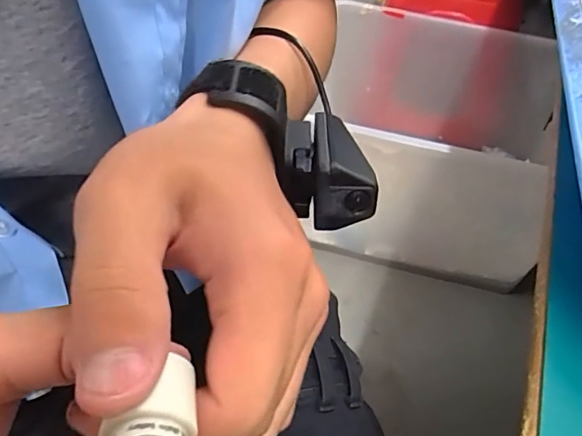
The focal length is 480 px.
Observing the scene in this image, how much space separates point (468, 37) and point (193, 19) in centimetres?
115.1

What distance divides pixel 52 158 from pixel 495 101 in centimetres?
112.0

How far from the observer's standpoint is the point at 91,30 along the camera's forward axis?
0.605 ft

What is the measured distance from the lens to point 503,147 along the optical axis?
3.751ft

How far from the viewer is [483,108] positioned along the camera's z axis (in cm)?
116.8

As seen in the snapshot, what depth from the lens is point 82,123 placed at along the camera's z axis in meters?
0.227

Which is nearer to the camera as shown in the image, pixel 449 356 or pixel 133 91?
pixel 133 91

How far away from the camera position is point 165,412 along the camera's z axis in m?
0.108

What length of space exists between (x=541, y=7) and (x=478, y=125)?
3.743ft

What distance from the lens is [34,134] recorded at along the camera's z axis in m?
0.222

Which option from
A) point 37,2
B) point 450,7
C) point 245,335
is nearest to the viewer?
point 245,335

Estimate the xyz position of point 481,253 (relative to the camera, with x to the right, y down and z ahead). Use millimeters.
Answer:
(474, 89, 1150)

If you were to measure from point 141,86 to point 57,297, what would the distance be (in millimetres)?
114

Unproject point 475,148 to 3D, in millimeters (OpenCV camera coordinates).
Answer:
(467, -173, 1186)

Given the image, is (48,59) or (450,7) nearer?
(48,59)

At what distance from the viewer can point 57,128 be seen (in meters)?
0.224

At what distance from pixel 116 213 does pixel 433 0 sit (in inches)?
46.90

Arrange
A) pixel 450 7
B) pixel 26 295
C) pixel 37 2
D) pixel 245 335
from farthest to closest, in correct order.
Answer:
pixel 450 7, pixel 26 295, pixel 37 2, pixel 245 335

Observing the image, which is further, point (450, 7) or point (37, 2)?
point (450, 7)

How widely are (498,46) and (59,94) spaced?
115.7cm

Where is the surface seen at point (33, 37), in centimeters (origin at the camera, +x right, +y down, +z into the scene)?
(-9.9, -6.9, 19.9)

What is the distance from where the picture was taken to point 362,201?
207 mm

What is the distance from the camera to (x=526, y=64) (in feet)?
3.502
